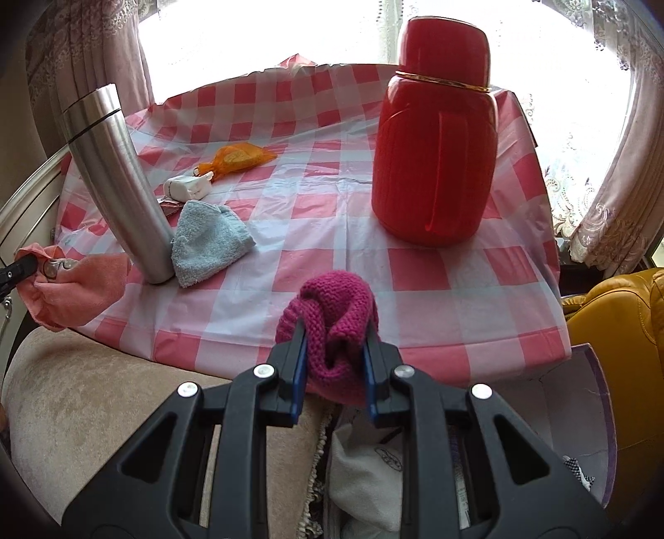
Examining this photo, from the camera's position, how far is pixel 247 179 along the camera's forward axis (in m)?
0.392

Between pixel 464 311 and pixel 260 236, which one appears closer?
pixel 464 311

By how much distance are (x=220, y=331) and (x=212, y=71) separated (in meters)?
0.734

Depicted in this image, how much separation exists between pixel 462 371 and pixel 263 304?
0.177 meters

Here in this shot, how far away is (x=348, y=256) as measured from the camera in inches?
10.06

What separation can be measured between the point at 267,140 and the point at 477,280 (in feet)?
1.680

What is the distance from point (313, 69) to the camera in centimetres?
48.3

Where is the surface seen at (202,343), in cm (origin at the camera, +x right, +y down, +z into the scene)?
(-11.7, 7.5, 19.2)

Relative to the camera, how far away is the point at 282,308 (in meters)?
0.217

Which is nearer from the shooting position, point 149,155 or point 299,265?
point 299,265

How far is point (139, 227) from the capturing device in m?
0.193

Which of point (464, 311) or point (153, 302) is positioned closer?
point (464, 311)

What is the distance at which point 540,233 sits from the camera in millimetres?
225

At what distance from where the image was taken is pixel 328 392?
0.099 meters

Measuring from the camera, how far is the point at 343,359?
0.099 meters

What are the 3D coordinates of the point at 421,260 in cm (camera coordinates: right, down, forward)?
(8.6, 0.2, 24.7)

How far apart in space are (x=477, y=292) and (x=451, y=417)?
0.179m
